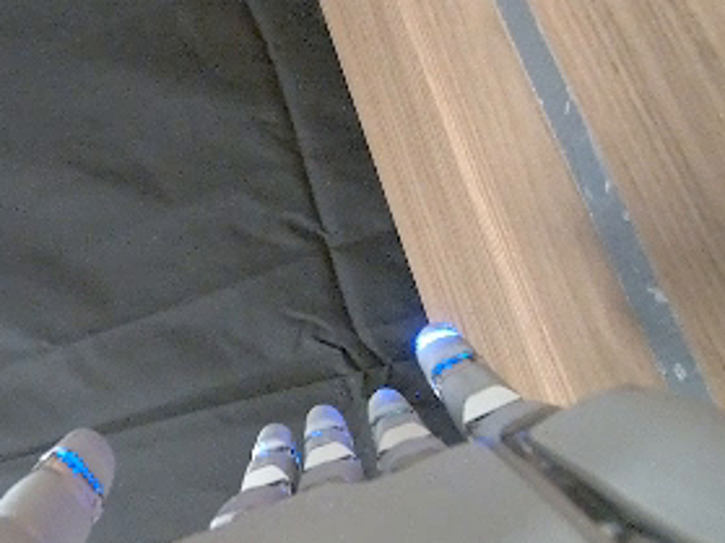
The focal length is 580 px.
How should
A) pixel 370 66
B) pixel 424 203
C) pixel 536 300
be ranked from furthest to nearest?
pixel 370 66
pixel 424 203
pixel 536 300

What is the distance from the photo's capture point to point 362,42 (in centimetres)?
46.4

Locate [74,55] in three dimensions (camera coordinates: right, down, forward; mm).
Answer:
(-302, -212, 577)

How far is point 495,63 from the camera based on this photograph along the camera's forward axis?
27.3 centimetres

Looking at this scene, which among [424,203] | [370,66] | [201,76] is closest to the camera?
[424,203]

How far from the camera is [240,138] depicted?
55.8cm

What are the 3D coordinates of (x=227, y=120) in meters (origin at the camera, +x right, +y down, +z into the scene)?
(-0.133, -0.134, 0.562)

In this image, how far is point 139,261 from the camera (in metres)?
0.52

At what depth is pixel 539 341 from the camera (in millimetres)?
299

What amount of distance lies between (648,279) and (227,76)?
1.506 ft

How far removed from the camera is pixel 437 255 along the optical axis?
0.42m

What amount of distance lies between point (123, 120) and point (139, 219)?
100 mm

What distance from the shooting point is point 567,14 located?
0.717ft

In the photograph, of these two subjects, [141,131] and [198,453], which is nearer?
[198,453]

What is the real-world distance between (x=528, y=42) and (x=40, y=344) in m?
0.47

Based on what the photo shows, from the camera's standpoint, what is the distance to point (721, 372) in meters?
0.19

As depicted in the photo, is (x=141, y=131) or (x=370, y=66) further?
(x=141, y=131)

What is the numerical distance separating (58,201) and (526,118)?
45.6 cm

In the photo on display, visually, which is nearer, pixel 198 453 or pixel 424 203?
pixel 424 203

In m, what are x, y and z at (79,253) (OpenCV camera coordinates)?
(-0.277, -0.020, 0.524)

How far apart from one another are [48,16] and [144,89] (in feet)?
0.48

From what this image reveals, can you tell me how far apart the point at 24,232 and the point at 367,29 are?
365mm

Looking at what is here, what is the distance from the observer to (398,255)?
53.3 cm
